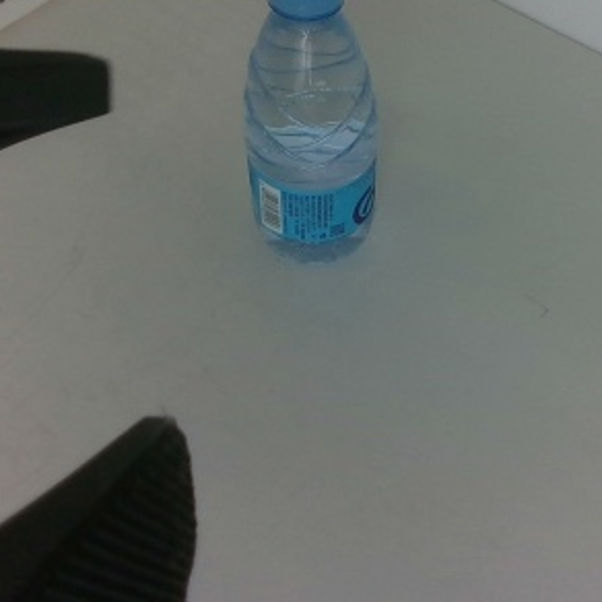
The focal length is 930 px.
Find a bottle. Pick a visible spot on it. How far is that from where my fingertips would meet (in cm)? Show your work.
Where the fingertips would meet: pixel (474, 477), depth ≈ 11.9 cm
Bottle: pixel (310, 104), depth ≈ 41.9 cm
Forward = object depth - fingertip depth = 41.9 - 11.9 = 30.0 cm
Right of the fingertips ≈ -5.7 cm
Down from the fingertips ≈ -8.8 cm
Total distance = √(forward² + right² + down²) = √(30.0² + (-5.7)² + (-8.8)²) = 31.8 cm
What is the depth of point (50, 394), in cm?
44.3
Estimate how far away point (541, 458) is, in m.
0.440
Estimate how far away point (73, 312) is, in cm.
47.6
